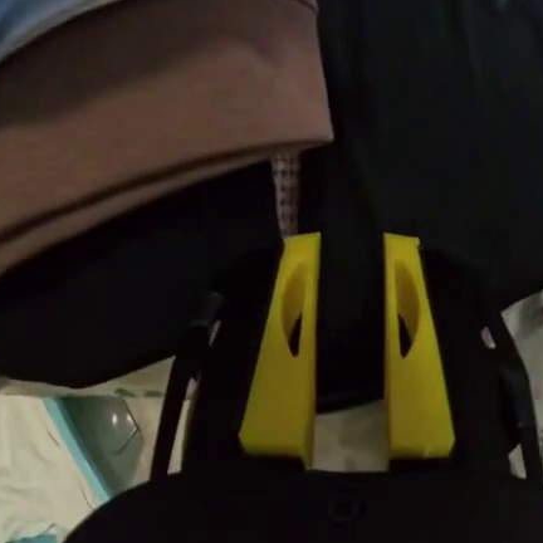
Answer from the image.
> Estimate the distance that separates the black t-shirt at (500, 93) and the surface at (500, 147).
~0.060 meters
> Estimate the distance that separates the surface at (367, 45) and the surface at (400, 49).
~0.031 meters
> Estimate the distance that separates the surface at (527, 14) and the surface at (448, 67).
~0.174 meters
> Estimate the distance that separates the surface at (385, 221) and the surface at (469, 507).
~0.225 meters
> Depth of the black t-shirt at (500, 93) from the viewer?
Estimated at 0.261 meters.
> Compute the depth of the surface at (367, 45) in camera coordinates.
It's roughly 0.258 meters from the lens.
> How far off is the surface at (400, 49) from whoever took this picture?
Looks like 0.258 meters.
